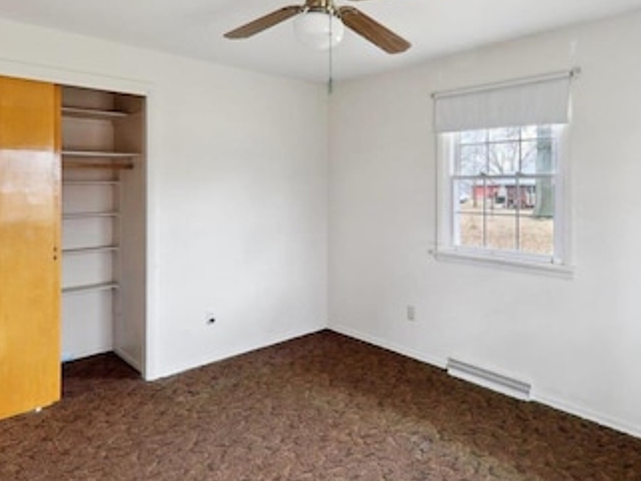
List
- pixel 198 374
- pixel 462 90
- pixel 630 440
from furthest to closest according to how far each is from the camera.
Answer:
pixel 198 374 > pixel 462 90 > pixel 630 440

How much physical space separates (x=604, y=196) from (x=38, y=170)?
3620 millimetres

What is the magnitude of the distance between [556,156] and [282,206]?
2.48 m

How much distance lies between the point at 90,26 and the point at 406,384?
3.26m

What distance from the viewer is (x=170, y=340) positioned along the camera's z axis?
3.98 meters

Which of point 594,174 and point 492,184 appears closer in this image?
point 594,174

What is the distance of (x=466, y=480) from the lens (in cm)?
248

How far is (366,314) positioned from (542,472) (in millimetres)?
2215

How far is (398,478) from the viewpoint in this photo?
254 centimetres

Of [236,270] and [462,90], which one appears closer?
[462,90]

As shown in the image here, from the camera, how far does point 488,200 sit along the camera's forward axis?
136 inches

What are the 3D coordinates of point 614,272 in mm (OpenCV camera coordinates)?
(1783, 183, 2712)

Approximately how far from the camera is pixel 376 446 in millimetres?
2837

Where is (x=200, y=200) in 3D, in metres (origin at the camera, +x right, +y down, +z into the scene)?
(-0.94, -0.36, 4.02)

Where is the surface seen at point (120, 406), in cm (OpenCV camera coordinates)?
(-127, 105, 351)

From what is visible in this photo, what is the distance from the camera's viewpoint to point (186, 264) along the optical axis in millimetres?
4005

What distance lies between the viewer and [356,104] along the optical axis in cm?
436

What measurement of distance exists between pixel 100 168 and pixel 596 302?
4.00 m

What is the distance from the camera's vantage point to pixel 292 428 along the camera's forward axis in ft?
10.2

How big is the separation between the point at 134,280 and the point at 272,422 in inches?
65.8

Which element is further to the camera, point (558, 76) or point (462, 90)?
point (462, 90)

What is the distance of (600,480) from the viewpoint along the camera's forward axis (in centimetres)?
238

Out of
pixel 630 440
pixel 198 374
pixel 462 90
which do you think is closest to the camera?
pixel 630 440
